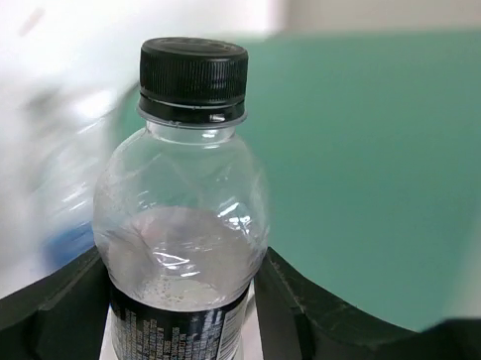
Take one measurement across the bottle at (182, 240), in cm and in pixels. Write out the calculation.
Real size ≈ 5.4 cm
Opposite edges: (95, 240), (266, 240)
Apparent size = 266 - 95 = 171 px
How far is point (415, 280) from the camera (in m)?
0.21
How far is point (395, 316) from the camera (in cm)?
23.7
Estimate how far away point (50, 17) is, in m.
0.25
